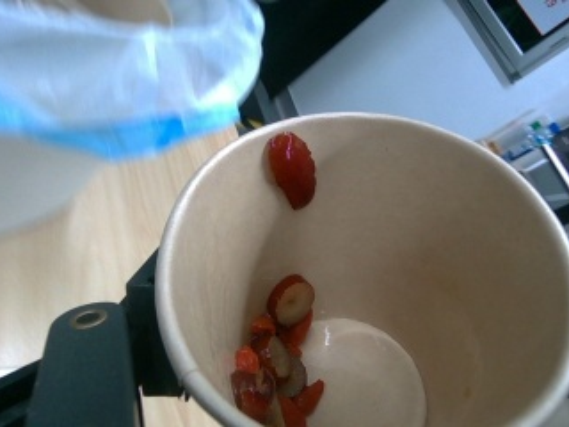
The distance from the camera to the cup at 468,267 is 10 centimetres.
Of the spot at 132,95 and the spot at 100,326, the camera is farther from the spot at 132,95.
Looking through the camera, the blue liner at 95,80 is about 17 centimetres away.
